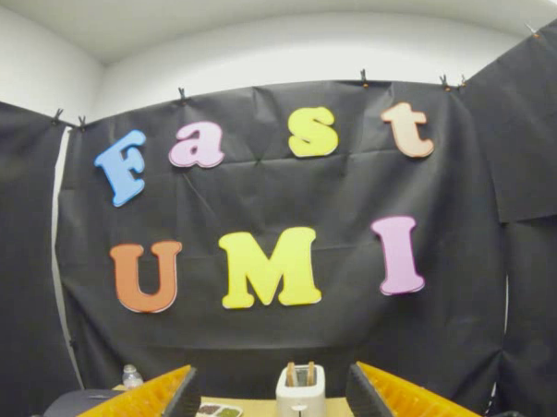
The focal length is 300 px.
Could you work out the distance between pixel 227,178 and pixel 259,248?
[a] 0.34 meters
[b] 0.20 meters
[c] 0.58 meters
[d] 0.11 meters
a
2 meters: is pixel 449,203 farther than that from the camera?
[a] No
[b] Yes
a
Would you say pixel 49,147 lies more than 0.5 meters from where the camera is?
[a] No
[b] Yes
b
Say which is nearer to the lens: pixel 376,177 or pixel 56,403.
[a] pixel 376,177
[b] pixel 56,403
b
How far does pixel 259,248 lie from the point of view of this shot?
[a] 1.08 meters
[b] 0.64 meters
a
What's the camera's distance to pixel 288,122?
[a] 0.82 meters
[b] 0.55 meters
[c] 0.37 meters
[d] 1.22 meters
d
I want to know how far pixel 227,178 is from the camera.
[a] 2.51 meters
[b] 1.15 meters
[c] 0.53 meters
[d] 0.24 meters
b
